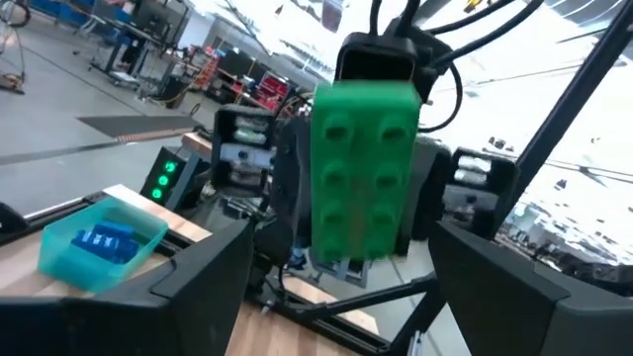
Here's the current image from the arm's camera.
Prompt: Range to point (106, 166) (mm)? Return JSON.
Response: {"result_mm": 2736}

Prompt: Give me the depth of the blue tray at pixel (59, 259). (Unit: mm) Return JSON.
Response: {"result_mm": 464}

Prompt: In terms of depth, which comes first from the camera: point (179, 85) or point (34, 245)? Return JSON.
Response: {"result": "point (34, 245)"}

